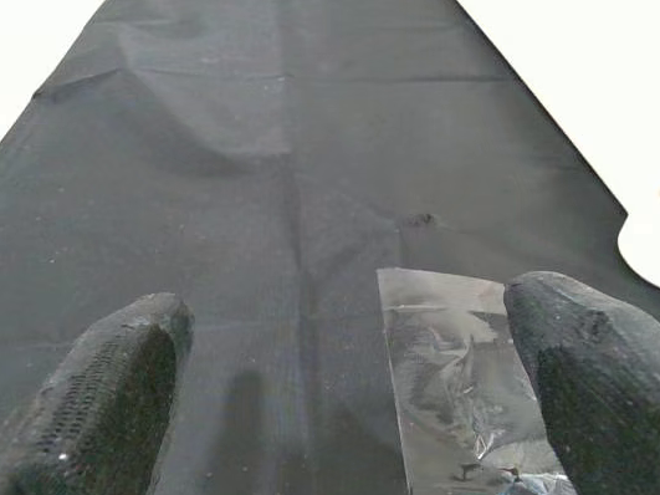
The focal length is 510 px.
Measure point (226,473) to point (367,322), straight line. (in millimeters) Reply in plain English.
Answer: The straight-line distance between point (226,473) and point (367,322) is 83 millimetres.
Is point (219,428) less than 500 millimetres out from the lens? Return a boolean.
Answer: true
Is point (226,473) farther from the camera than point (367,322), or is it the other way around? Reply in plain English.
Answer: Comparing point (367,322) and point (226,473), the more distant object is point (367,322).
